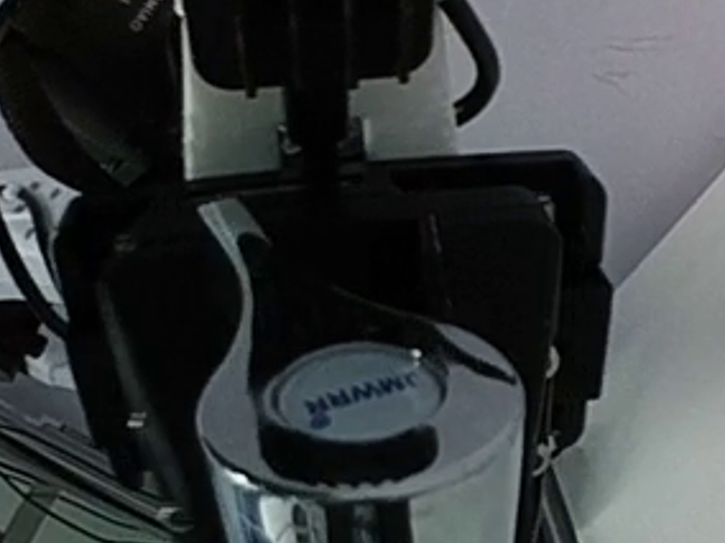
the spot at pixel x=149, y=159 distance from lens (cm) = 21.3
more distant: the spot at pixel x=126, y=93 or the spot at pixel x=509, y=205 = spot at pixel x=126, y=93
greater camera distance (the spot at pixel x=680, y=534, the spot at pixel x=504, y=59) = spot at pixel x=504, y=59
dist the spot at pixel x=149, y=159 to the spot at pixel x=504, y=59 (cm) = 45.0
the spot at pixel x=131, y=128 camera depth (cm) = 20.9
distance from camera to the spot at pixel x=274, y=215 (cm) = 14.6
